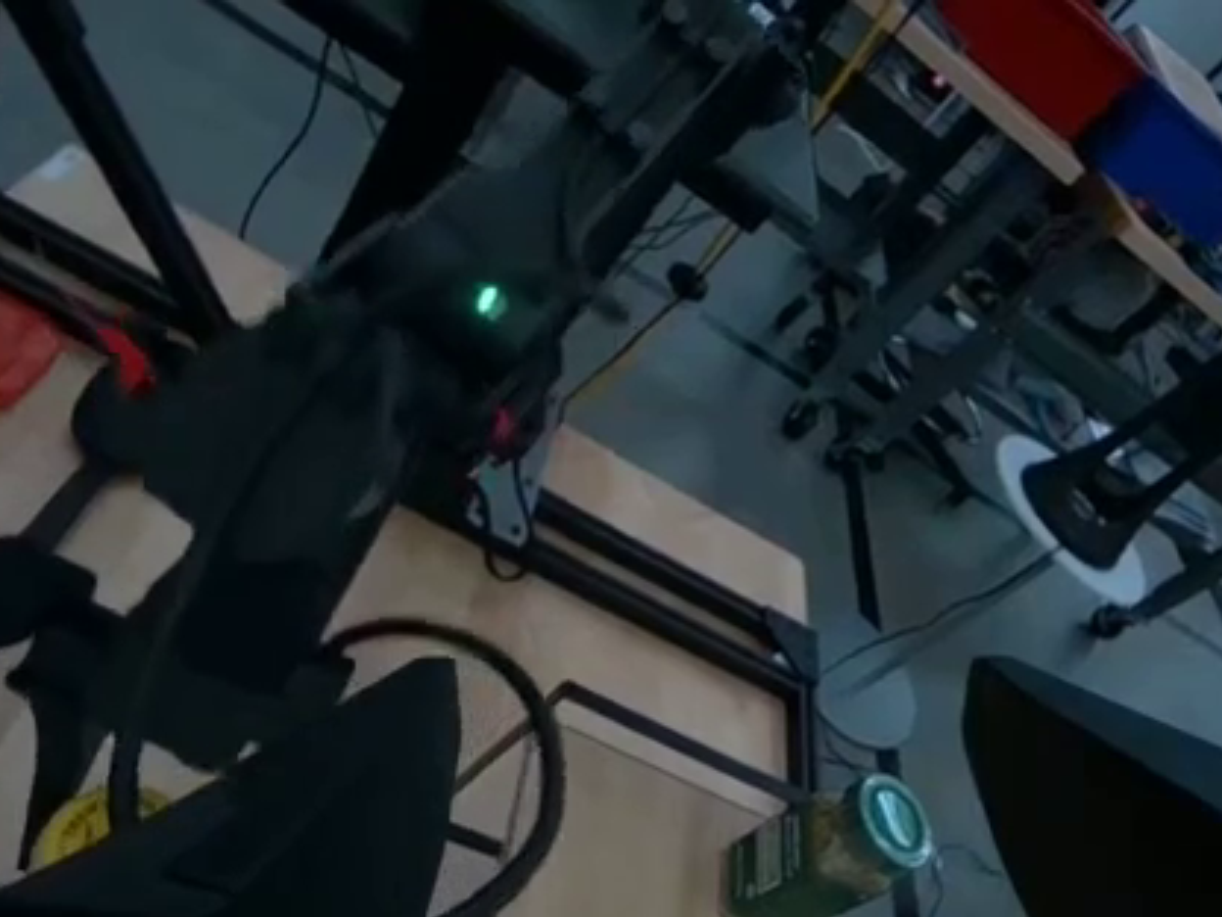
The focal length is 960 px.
Question: If this photo were flipped top to bottom, which half would the green-lidded jar appear in, right or left?
A) left
B) right
Answer: B

Question: When the green-lidded jar is dragged toward the photo's centre, which side of it leads, left or right?
A) left
B) right
Answer: A

